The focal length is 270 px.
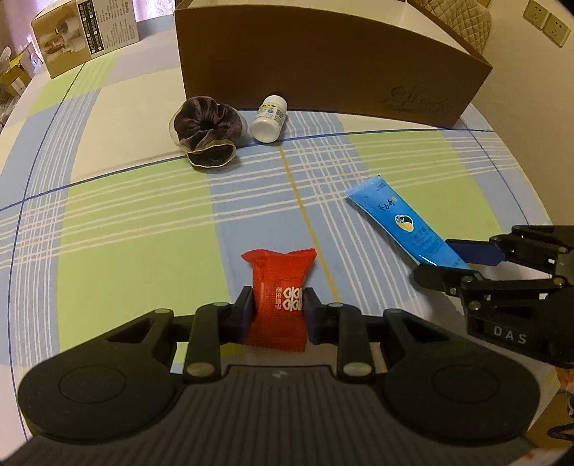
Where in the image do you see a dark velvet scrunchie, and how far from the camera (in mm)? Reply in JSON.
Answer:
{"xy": [206, 133], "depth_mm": 215}

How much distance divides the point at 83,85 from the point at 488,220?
599mm

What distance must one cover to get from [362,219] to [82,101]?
398 millimetres

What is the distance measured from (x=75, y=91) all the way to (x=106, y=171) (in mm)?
220

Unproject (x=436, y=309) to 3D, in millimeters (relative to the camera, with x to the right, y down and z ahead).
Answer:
(132, 69, 193)

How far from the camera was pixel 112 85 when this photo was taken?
29.0 cm

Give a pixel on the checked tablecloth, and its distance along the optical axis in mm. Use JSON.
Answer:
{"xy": [126, 233], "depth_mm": 199}

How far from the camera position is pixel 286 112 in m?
0.257

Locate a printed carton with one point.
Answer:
[83, 36]

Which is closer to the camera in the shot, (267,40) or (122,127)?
(267,40)

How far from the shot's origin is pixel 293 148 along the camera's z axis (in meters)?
0.257

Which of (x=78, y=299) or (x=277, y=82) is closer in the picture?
(x=78, y=299)

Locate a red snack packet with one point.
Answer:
(278,283)

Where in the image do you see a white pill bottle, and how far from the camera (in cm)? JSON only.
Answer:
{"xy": [269, 118], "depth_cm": 23.4}

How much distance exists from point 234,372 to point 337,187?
0.675 ft

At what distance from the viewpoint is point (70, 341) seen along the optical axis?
5.87 inches

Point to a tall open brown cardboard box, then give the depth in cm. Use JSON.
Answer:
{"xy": [323, 65], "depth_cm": 23.0}

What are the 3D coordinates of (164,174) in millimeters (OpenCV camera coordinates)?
(-109, -51, 230)

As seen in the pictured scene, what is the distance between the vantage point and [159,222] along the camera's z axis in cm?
20.8

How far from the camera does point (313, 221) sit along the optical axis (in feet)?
0.727

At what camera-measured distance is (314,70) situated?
0.236 metres

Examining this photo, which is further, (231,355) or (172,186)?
(172,186)

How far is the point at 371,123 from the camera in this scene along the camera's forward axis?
0.291 metres
